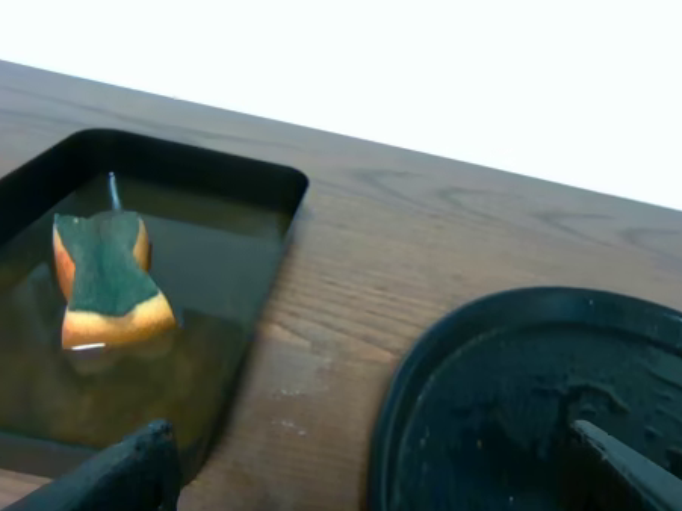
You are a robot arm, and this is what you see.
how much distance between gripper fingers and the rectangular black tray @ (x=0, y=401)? 22.6 centimeters.
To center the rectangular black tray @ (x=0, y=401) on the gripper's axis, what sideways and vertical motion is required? 17.7 centimeters to the left / 8.6 centimeters down.
